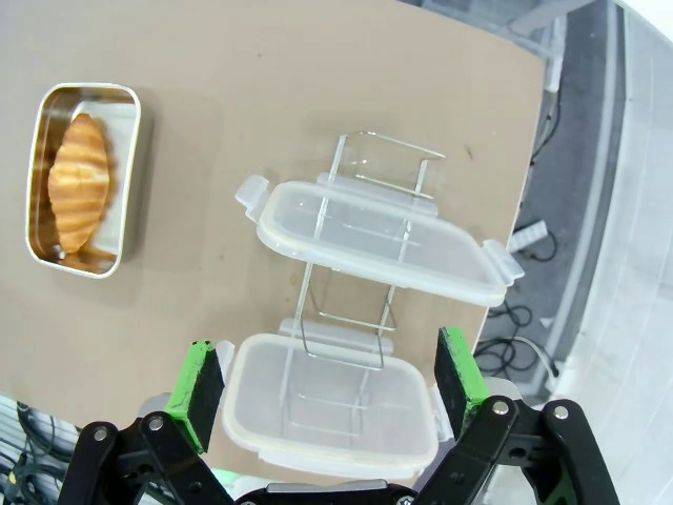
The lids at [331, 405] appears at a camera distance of 321 millimeters.
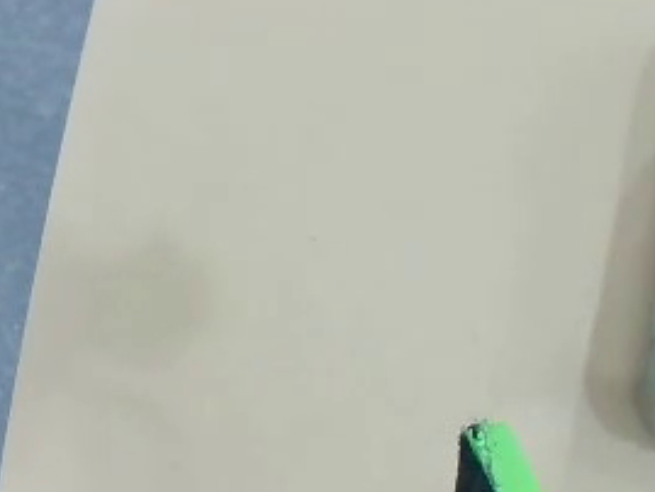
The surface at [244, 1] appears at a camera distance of 349 millimeters.
